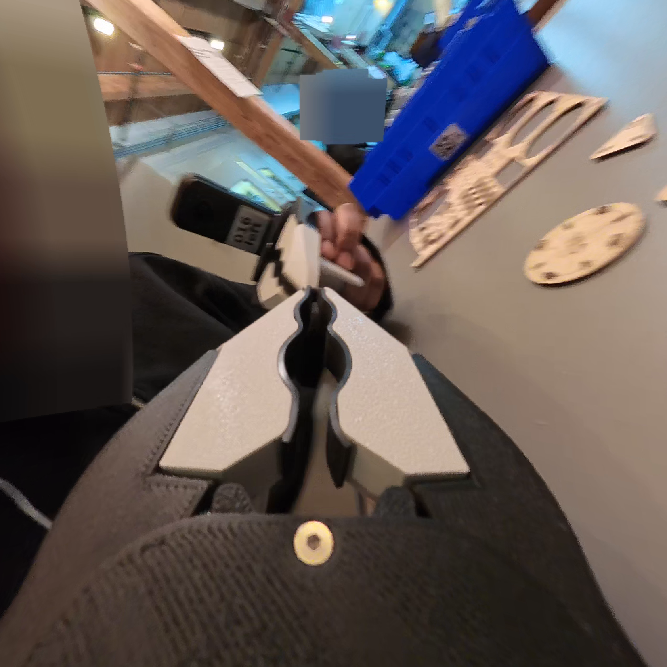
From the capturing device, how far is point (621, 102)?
233 mm

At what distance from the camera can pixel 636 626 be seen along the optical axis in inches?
3.62

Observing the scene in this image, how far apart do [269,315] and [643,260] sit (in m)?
0.165

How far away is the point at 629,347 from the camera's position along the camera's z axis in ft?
0.437

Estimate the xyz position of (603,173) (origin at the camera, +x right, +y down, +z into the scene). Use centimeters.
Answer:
(16.3, -9.8, 20.4)

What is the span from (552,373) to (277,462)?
0.137m

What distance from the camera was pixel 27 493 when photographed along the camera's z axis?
226 mm

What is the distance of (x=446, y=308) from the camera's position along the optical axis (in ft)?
0.845

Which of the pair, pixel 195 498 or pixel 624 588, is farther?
pixel 624 588

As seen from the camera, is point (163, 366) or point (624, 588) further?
point (163, 366)

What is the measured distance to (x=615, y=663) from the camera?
4.6 centimetres

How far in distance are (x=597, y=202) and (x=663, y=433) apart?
143mm

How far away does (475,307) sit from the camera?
22.7 cm

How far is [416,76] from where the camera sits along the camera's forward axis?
3.895m

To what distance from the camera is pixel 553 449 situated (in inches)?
5.26

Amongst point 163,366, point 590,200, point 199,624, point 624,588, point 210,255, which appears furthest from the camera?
point 210,255

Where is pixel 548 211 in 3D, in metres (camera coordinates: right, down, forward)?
(0.143, -0.083, 0.225)

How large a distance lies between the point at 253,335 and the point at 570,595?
0.086 m

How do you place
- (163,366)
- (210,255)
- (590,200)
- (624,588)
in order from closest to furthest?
(624,588), (590,200), (163,366), (210,255)

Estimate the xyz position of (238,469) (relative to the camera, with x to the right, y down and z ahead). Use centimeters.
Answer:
(-1.9, 2.7, 6.5)

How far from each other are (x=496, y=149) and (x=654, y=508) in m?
0.379

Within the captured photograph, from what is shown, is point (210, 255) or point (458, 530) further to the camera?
point (210, 255)

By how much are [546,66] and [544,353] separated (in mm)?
436
